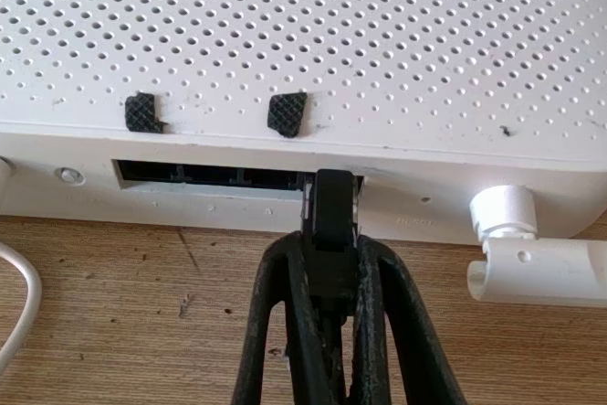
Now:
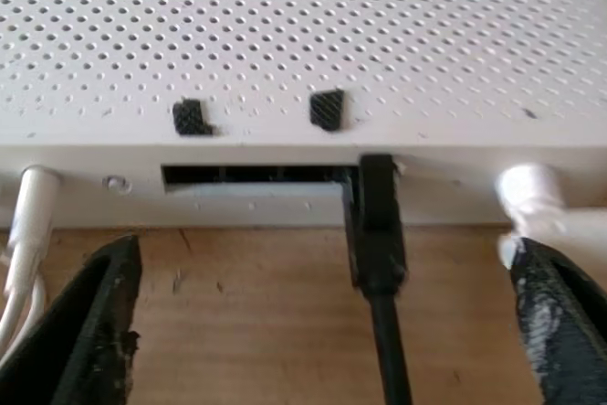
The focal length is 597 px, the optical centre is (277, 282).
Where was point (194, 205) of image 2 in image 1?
[152, 203]
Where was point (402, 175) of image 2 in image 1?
[365, 187]
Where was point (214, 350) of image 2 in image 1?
[160, 356]
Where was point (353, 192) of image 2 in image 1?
[309, 202]
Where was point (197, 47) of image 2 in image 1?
[161, 40]
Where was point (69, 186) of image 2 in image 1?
[21, 175]
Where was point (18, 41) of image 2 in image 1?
out of view
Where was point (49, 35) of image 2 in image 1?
[12, 18]
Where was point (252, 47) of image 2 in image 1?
[218, 43]
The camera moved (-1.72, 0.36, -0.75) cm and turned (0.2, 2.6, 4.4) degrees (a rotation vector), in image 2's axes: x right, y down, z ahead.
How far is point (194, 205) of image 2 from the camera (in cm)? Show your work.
Match in image 1: (152, 203)
Lens distortion: small
Without the rotation = (152, 203) rotated by (-0.2, -2.6, -4.4) degrees = (118, 215)
Parallax in x = 118 - 194 = -76 px
Pixels from centre = 118 - 277 = -159 px
Depth = (focal length * move right - pixels from centre * move ahead) / parallax = (597 * (-1.72) - (-159) * (-0.75)) / (-76) = (-1026.84 - 119.25) / (-76) = -1146.09 / (-76) = 15.1 cm
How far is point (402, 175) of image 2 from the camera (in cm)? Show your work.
Match in image 1: (365, 187)
Lens distortion: small
Without the rotation = (365, 187) rotated by (-0.2, -2.6, -4.4) degrees = (330, 184)
Parallax in x = 330 - 402 = -72 px
Pixels from centre = 330 - 277 = 53 px
Depth = (focal length * move right - pixels from centre * move ahead) / parallax = (597 * (-1.72) - 53 * (-0.75)) / (-72) = (-1026.84 - (-39.75)) / (-72) = -987.09 / (-72) = 13.7 cm
